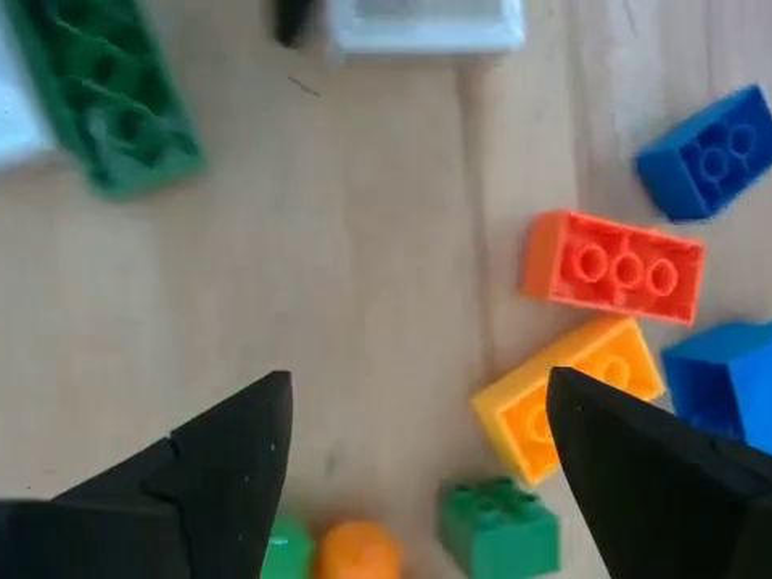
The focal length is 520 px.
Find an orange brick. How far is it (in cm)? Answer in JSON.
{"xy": [607, 266], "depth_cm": 18.4}
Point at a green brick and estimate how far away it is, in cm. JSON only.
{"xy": [499, 528], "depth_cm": 16.6}
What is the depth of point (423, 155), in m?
0.186
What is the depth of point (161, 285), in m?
0.165
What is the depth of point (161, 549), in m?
0.055
